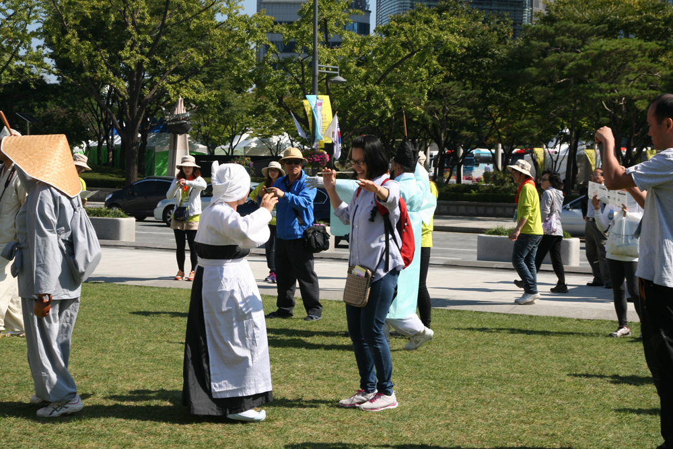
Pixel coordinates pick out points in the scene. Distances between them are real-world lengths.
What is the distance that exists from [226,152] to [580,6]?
1180 inches

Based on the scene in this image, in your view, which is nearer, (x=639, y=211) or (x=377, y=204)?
(x=377, y=204)

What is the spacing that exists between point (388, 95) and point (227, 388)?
27872 mm

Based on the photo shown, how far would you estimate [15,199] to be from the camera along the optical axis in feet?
20.8

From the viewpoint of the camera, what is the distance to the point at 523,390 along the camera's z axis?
534 cm

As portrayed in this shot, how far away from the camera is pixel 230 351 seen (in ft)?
14.5

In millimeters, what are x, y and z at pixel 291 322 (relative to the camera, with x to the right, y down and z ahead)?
(-512, 1100, 8047)

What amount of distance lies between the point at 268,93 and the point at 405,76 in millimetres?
6048

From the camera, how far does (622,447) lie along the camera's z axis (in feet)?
13.5

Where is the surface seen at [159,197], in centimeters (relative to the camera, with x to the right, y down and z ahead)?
(-650, -99, 2619)

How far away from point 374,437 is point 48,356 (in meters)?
2.11

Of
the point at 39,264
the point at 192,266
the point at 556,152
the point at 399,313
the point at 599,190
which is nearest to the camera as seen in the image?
the point at 39,264

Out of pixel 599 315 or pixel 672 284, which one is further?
pixel 599 315

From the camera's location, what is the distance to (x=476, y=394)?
17.1 feet

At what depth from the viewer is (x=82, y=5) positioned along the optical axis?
1178 inches

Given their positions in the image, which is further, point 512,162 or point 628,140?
point 512,162

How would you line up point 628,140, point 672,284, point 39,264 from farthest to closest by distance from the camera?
1. point 628,140
2. point 39,264
3. point 672,284

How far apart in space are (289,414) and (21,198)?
3279 mm

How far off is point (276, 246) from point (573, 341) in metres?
3.38

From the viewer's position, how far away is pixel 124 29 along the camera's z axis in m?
35.8

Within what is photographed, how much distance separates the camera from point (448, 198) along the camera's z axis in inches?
1276

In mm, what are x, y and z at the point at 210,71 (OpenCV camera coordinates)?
(-6963, -8467, 39406)

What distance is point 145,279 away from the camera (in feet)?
36.8
